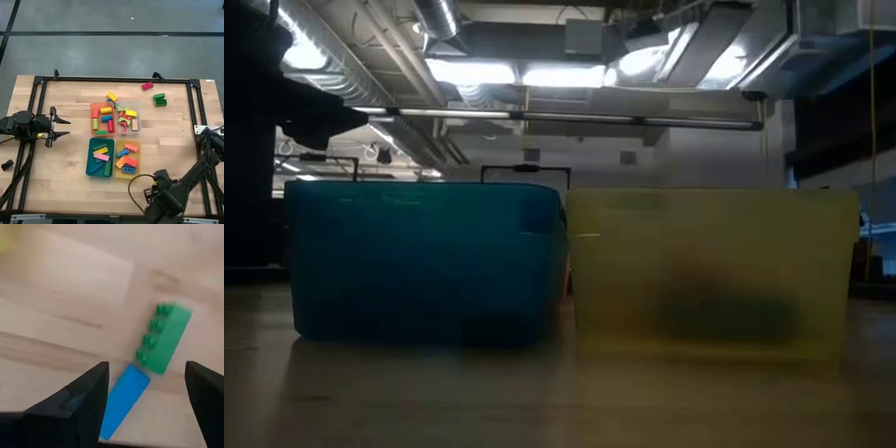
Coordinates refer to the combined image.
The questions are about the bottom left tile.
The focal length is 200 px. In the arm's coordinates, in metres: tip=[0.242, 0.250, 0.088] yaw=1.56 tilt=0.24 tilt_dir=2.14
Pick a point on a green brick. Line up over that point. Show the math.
Green brick: at (163, 339)
Spot straight below the gripper: (124, 332)
Offset right in the picture: about 0.030 m
Offset up in the picture: about -0.001 m
Picture right, in the arm's axes = (cos(yaw), sin(yaw)) = (cos(1.56), sin(1.56)) = (0.011, 1.000)
Picture up, in the arm's axes = (-sin(yaw), cos(yaw)) = (-1.000, 0.011)
Move = offset right * picture right + offset up * picture up = 0.030 * (0.011, 1.000) + (-0.001) * (-1.000, 0.011) = (0.001, 0.030) m
Target = tip + move = (0.242, 0.250) + (0.001, 0.030) = (0.243, 0.280) m
Distance to move = sqrt(0.001^2 + 0.030^2) = 0.030 m
Lined up to begin with (within 0.02 m)? 0.030 >= 0.02, so no
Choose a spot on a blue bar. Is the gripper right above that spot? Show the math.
Blue bar: at (122, 398)
Spot straight below the gripper: (124, 332)
Offset right in the picture: about -0.004 m
Offset up in the picture: about -0.066 m
Picture right, in the arm's axes = (cos(yaw), sin(yaw)) = (cos(1.56), sin(1.56)) = (0.011, 1.000)
Picture up, in the arm's axes = (-sin(yaw), cos(yaw)) = (-1.000, 0.011)
Move = offset right * picture right + offset up * picture up = -0.004 * (0.011, 1.000) + (-0.066) * (-1.000, 0.011) = (0.066, -0.005) m
Target = tip + move = (0.242, 0.250) + (0.066, -0.005) = (0.308, 0.245) m
Distance to move = sqrt(0.066^2 + (-0.005)^2) = 0.066 m
Lined up (within 0.02 m)? 0.066 >= 0.02, so no
